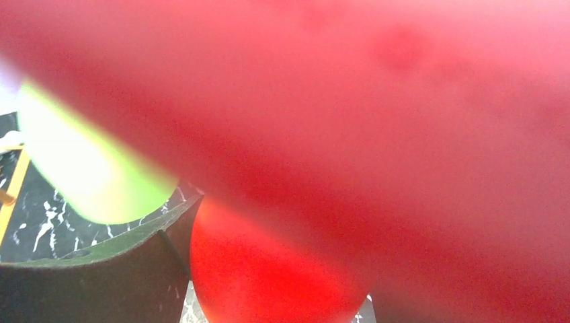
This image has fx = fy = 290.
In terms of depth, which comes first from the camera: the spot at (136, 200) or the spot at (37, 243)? spot at (136, 200)
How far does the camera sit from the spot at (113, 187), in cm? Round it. 18
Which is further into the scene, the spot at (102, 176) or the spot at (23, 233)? spot at (23, 233)
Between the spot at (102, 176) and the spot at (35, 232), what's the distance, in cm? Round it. 29
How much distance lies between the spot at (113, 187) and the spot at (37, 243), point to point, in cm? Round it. 28
